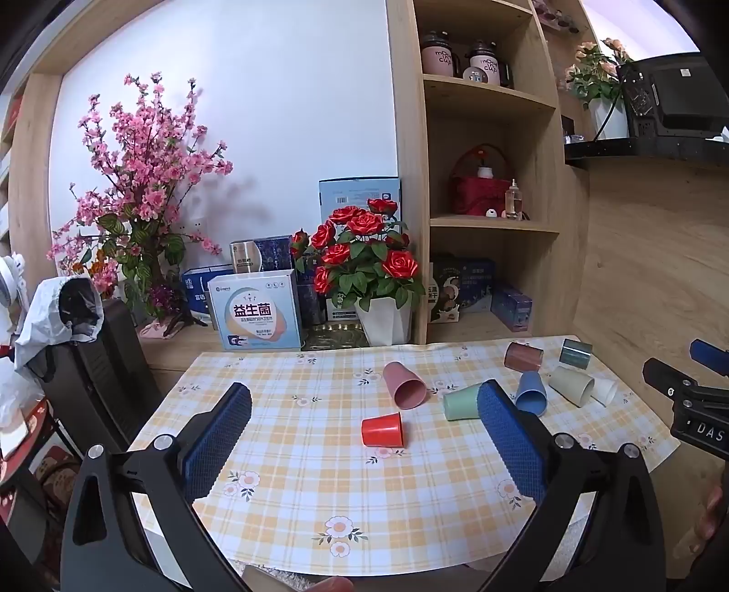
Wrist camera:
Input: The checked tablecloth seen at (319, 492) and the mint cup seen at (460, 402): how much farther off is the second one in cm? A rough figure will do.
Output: 12
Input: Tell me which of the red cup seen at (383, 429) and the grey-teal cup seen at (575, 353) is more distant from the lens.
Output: grey-teal cup
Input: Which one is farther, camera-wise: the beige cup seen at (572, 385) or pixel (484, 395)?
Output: beige cup seen at (572, 385)
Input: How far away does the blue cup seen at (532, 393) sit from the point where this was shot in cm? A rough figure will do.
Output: 49
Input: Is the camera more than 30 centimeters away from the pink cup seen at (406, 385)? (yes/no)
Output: Yes
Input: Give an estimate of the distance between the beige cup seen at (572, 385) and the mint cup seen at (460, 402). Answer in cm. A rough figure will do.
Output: 28
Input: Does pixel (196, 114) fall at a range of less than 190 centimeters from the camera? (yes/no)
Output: Yes
